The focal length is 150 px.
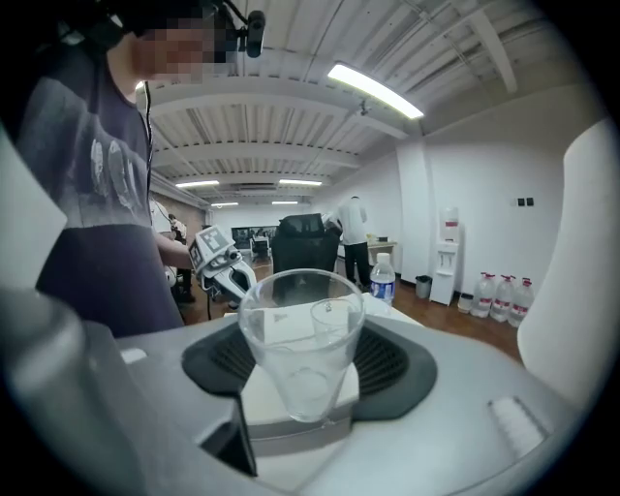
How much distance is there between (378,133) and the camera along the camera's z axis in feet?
7.45

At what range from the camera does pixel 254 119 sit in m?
1.91

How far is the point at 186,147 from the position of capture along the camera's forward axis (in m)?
2.17

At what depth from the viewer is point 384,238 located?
9.267 ft

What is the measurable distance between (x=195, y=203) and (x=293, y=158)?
3735 mm

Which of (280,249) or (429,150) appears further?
(429,150)

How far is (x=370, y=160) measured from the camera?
2.97 meters

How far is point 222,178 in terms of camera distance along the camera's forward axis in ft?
11.97

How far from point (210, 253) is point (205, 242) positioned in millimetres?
26

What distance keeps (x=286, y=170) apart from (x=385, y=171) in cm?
269.5

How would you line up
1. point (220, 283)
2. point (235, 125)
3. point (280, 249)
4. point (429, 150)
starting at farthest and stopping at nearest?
point (235, 125) → point (429, 150) → point (280, 249) → point (220, 283)

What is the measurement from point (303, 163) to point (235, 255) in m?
3.90

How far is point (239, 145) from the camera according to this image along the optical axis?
8.230 ft

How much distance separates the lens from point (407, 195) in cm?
213.3

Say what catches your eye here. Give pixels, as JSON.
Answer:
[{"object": "tumbler", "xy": [300, 334]}]

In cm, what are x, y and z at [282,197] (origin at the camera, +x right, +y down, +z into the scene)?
(-85.9, -153.6, 472.5)

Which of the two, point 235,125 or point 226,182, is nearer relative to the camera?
point 235,125

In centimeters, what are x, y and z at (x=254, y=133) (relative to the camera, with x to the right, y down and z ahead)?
(-101.6, -207.8, 228.3)
